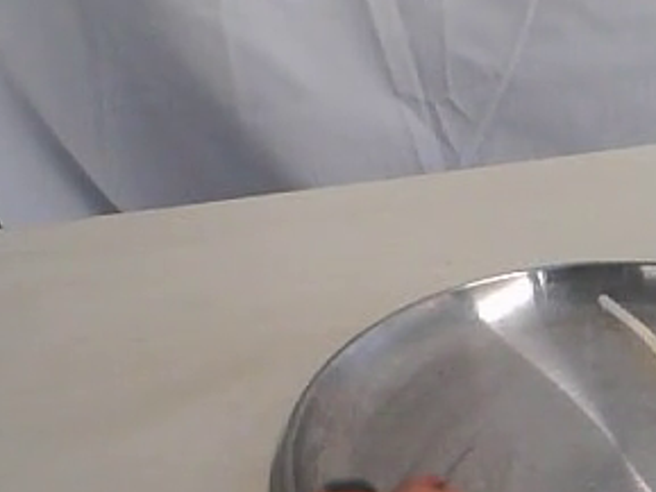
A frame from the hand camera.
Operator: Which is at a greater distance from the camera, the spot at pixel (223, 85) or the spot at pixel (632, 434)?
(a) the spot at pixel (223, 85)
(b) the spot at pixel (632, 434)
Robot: a
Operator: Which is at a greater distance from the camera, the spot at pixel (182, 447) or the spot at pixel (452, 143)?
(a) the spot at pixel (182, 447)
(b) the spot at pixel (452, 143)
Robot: b
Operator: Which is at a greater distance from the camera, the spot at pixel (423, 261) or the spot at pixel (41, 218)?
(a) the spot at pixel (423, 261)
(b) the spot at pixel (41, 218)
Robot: b
